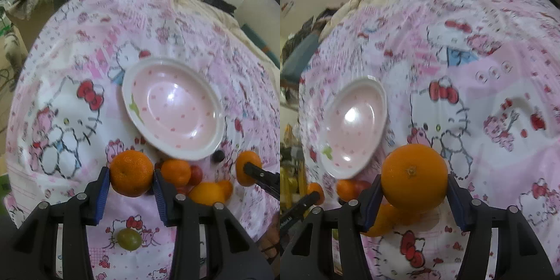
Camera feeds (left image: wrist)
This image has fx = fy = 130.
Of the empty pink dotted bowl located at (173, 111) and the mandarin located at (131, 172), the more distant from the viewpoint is the empty pink dotted bowl.
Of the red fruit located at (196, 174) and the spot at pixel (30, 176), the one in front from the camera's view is the spot at pixel (30, 176).
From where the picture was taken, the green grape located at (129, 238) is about five inches away.
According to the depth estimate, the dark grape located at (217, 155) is eight inches from the camera.
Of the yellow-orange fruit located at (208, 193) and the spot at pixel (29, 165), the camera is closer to the spot at pixel (29, 165).
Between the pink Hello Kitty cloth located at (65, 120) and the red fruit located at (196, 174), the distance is eight inches.
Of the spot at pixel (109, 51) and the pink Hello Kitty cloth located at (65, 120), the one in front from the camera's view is the pink Hello Kitty cloth located at (65, 120).
